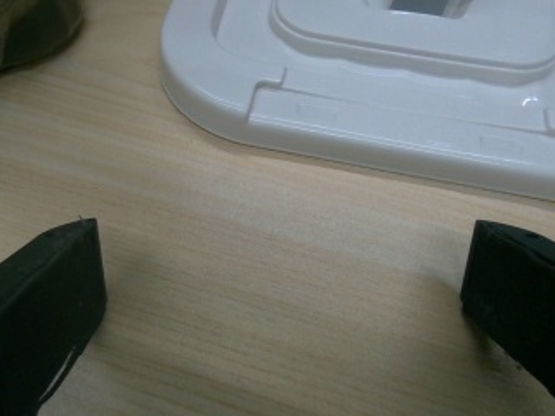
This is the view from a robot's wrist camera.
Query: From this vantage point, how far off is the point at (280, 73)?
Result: Somewhere near 12.1 centimeters.
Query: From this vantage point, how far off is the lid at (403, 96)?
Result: Somewhere near 13.0 centimeters.
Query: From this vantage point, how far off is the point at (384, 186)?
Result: Somewhere near 11.6 centimeters.
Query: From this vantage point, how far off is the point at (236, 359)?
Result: Somewhere near 9.1 centimeters.
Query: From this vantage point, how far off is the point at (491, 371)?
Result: Somewhere near 9.4 centimeters.
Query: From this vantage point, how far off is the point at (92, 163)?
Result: Somewhere near 11.3 centimeters.
